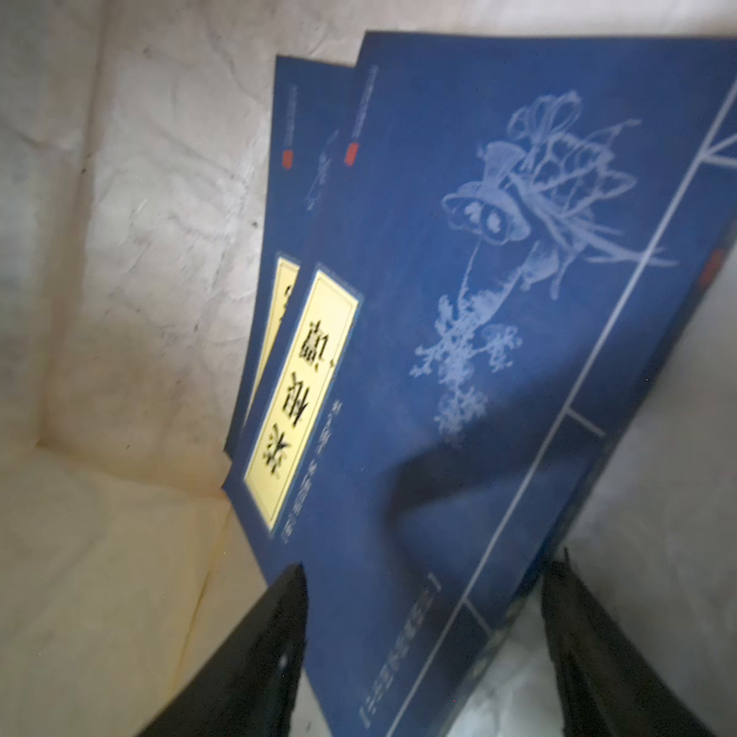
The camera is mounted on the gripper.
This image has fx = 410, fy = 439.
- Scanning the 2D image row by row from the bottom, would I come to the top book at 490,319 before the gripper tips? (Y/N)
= N
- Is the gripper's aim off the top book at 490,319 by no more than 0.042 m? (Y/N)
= N
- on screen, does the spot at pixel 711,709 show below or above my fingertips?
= below
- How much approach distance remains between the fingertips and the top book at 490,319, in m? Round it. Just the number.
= 0.03
